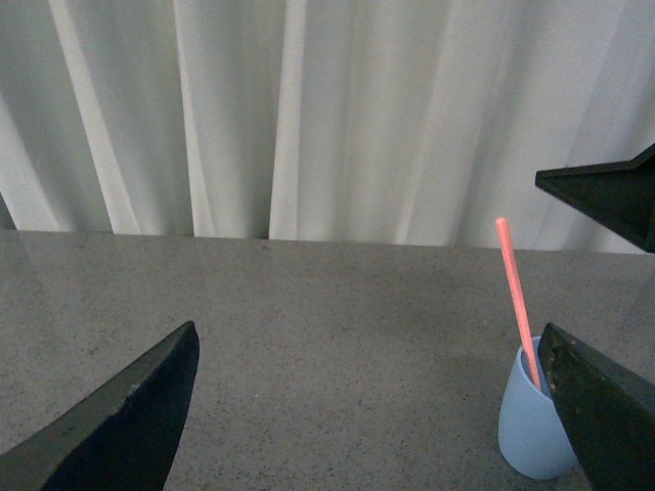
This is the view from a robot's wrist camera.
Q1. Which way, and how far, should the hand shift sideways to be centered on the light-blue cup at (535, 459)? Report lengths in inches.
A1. Should be 6.1 inches right.

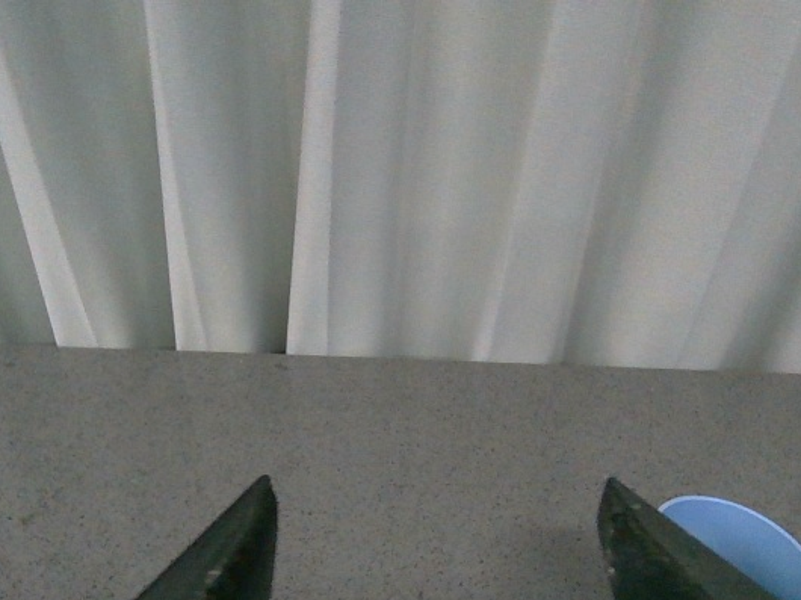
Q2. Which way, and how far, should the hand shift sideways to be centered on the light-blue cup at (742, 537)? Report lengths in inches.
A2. Should be 7.5 inches right.

